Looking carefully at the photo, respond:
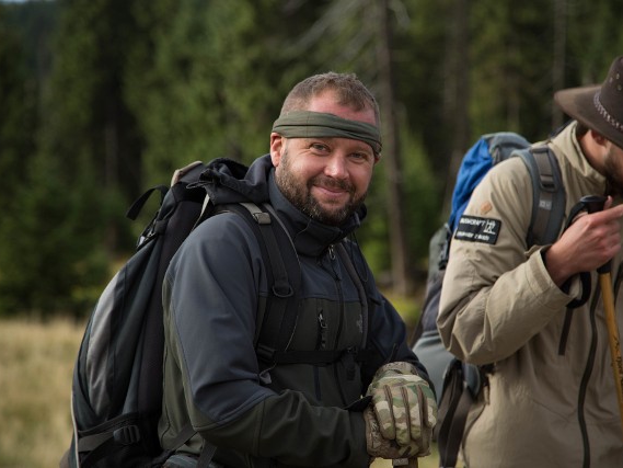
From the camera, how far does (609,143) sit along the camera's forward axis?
3.07 metres

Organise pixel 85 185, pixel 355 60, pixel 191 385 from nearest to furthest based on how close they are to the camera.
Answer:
pixel 191 385
pixel 355 60
pixel 85 185

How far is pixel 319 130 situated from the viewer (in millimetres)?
2432

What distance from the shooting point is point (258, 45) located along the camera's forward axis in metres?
26.8

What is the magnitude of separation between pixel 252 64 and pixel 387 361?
989 inches

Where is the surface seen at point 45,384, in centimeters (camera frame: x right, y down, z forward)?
(-366, 206, 1127)

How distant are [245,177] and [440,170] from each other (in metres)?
34.2

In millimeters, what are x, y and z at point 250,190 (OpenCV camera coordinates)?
(-185, -132, 2470)

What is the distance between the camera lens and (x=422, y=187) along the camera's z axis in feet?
81.7

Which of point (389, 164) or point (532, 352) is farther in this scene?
point (389, 164)

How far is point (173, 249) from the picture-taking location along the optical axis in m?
2.47

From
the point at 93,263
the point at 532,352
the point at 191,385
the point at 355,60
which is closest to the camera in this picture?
the point at 191,385

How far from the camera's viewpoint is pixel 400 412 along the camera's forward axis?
2.27m

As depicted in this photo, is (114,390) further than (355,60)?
No

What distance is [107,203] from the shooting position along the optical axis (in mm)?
34970

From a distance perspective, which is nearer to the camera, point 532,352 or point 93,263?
point 532,352

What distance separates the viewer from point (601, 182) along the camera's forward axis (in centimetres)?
310

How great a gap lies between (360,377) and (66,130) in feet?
126

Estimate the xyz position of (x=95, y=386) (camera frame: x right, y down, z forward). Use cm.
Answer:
(-64, 45, 244)

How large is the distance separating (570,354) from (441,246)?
0.91 metres

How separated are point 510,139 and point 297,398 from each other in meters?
1.85

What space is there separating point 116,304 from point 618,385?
6.07 feet

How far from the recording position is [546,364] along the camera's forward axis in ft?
9.99
